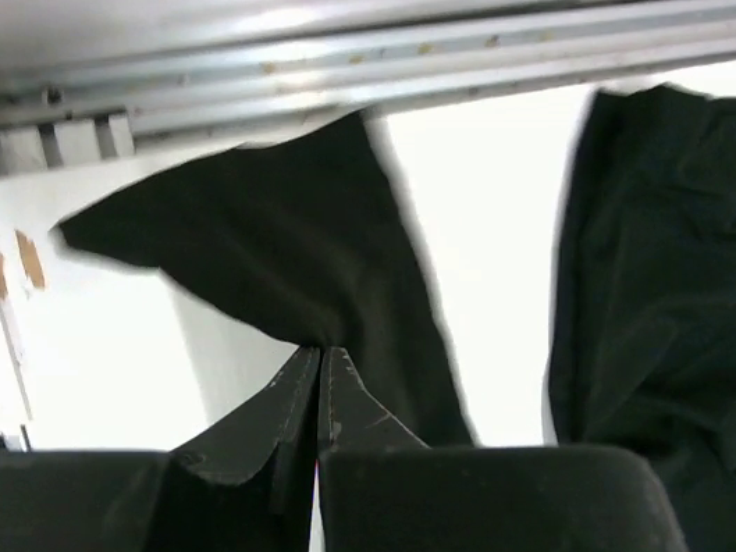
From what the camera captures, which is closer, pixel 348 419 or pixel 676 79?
pixel 348 419

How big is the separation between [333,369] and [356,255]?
0.190m

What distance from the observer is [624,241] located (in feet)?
1.173

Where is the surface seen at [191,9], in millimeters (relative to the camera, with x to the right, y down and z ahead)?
(-95, -143, 294)

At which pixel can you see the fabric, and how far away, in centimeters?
(278, 250), 28.1 centimeters

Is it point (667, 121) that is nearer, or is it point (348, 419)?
point (348, 419)

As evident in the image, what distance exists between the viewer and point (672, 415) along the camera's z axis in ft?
1.208

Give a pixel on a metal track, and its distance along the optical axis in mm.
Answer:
(362, 56), 358 mm

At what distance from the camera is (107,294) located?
0.297m

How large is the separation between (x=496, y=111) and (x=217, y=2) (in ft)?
0.571

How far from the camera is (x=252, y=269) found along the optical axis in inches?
10.70

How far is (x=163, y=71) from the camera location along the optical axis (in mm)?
331

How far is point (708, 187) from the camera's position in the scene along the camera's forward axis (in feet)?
1.238

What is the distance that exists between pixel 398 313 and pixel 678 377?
205 millimetres

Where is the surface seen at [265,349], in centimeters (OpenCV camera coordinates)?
(-6.1, 4.4, 32.0)

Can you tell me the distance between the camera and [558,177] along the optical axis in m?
0.358

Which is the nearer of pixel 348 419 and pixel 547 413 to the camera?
pixel 348 419

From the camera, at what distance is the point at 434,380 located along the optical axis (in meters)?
0.334

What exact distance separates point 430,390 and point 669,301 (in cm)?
17.5
